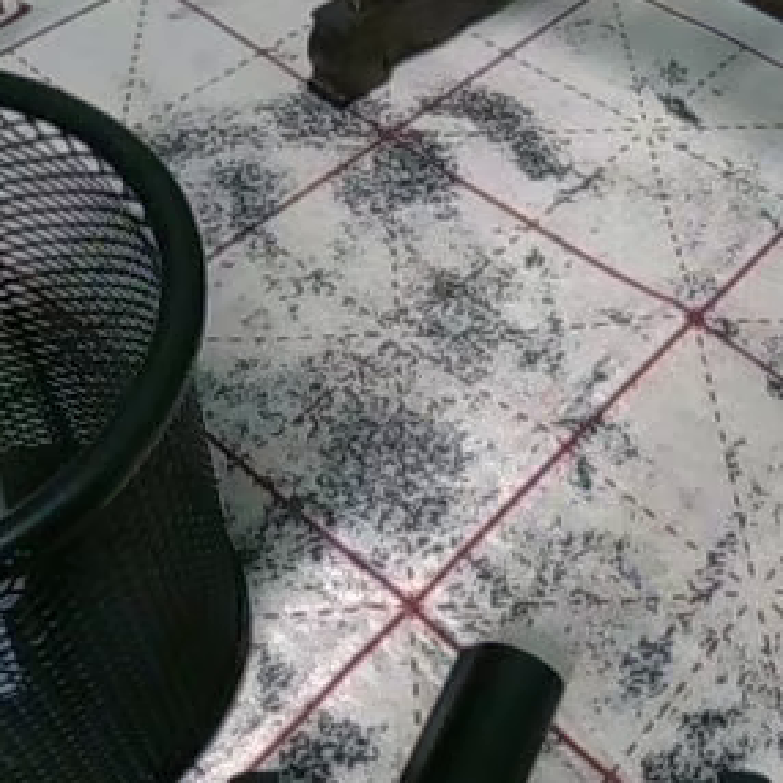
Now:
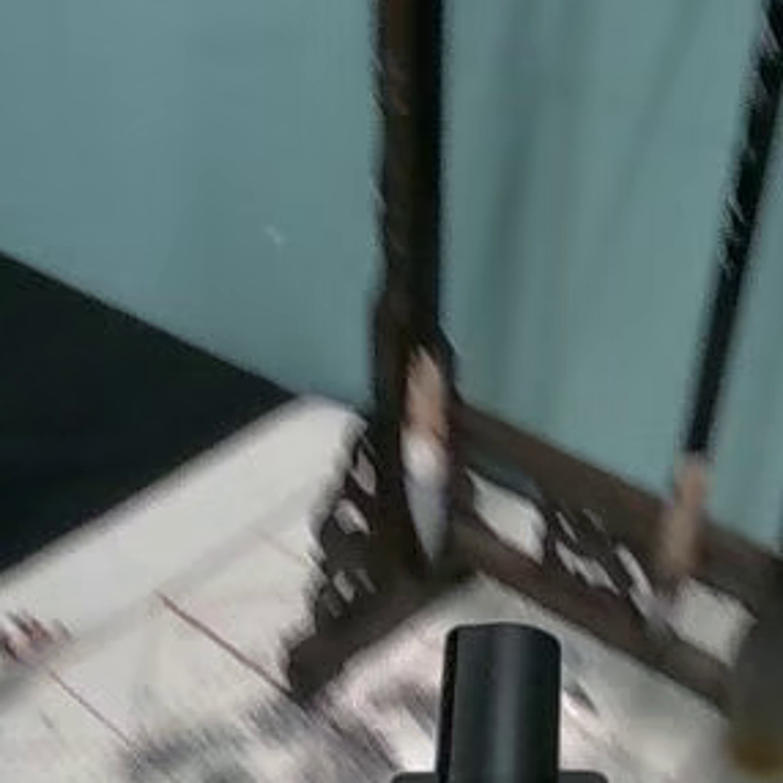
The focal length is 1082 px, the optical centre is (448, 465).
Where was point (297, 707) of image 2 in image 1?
[328, 106]
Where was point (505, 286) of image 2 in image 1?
out of view
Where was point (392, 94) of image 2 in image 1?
out of view
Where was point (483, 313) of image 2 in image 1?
out of view
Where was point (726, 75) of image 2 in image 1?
out of view
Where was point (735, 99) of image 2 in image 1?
out of view
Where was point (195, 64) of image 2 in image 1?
out of view
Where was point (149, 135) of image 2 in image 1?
out of view
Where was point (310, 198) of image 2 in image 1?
out of view
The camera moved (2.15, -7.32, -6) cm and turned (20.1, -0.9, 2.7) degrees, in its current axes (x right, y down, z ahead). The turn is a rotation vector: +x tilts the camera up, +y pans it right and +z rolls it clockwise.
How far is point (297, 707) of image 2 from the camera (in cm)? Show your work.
Match in image 1: (328, 106)
Lens distortion: small
Corrected for the turn = (328, 106) rotated by (-20.1, 0.9, -2.7) degrees = (344, 503)
Parallax in y = 503 - 707 = -204 px
Pixels from centre = 503 - 465 = 38 px
Depth = (focal length × move down - pixels from centre × move ahead) / parallax = (1082 × (-7.32) - 38 × (-6)) / (-204) = (-7920.24 - (-228)) / (-204) = -7692.24 / (-204) = 37.7 cm
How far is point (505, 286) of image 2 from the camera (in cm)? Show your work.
Match in image 1: out of view, so can't triangulate
Estimated depth ≈ 42.7 cm
